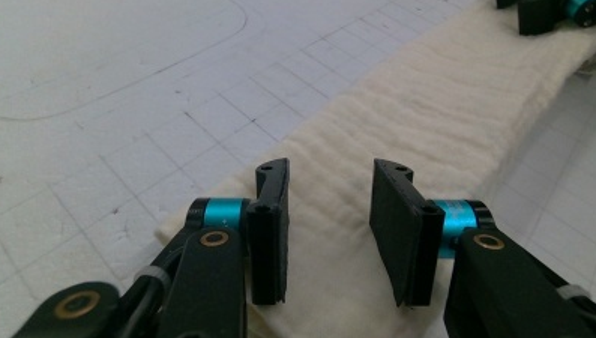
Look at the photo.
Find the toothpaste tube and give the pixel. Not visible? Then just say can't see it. can't see it
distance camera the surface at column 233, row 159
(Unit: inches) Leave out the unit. 5.4
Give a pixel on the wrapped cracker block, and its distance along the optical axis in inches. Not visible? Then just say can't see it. can't see it
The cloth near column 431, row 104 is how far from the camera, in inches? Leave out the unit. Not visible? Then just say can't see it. 6.8
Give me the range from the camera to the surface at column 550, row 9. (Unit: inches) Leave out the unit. 7.2
